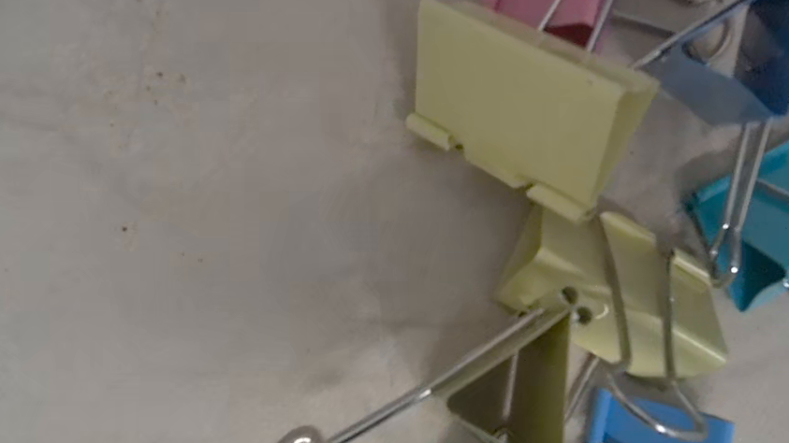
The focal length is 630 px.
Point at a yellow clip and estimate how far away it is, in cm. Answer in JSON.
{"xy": [518, 100], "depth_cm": 14.0}
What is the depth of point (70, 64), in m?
0.16
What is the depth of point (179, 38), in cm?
16.5
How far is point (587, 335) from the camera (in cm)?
15.1
